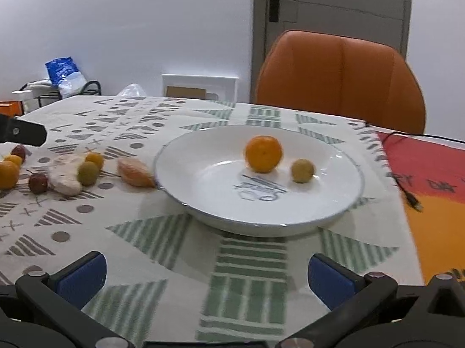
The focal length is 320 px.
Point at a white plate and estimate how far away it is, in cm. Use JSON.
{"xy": [202, 168], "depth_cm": 35.2}
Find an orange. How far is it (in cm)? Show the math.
Pixel: (263, 153)
Endpoints: (244, 154), (282, 154)
Size in the image = 282 − 244 = 38 px
Physical size ≈ 4.3 cm
Depth = focal length × physical size / size in the image = 320 × 4.3 / 38 = 36.2 cm
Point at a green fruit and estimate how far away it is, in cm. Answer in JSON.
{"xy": [86, 173], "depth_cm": 33.5}
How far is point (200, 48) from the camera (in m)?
1.721
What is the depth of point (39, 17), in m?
1.851
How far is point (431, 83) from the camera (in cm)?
111.8
